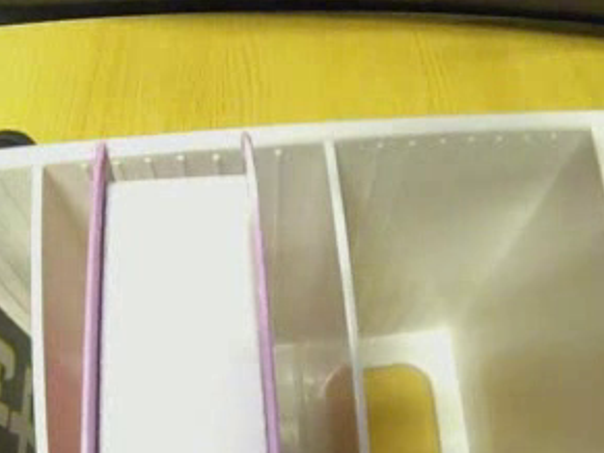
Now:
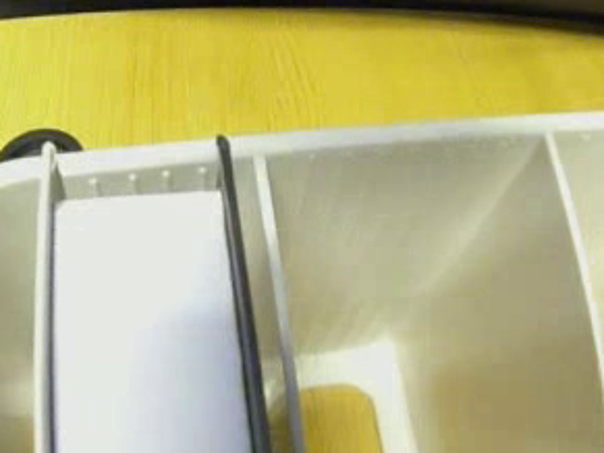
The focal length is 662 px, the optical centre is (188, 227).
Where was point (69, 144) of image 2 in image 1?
[23, 141]
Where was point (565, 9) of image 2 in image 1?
[542, 8]
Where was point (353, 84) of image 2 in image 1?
[303, 86]
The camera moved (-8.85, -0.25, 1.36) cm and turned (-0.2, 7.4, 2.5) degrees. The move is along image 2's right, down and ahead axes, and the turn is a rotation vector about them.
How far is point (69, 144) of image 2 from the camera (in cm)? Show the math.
Match in image 1: (23, 141)
Lens distortion: too large to triangulate
Depth: about 37.1 cm
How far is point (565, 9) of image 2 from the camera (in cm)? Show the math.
Match in image 1: (542, 8)
Lens distortion: too large to triangulate
Depth: about 40.0 cm
